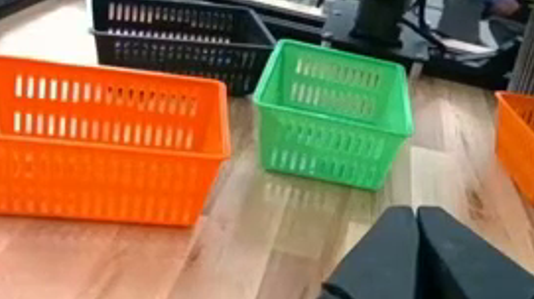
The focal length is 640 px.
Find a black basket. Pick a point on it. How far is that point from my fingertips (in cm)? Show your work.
Where the fingertips would meet: at (424, 238), depth ≈ 11.0 cm
Black basket: at (196, 46), depth ≈ 54.1 cm
Forward = object depth − fingertip depth = 54.1 − 11.0 = 43.1 cm
Right of the fingertips ≈ -15.3 cm
Down from the fingertips ≈ -8.8 cm
Distance = √(forward² + right² + down²) = √(43.1² + (-15.3)² + (-8.8)²) = 46.6 cm
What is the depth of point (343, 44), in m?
0.728
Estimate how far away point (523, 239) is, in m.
0.472
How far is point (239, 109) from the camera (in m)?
0.558
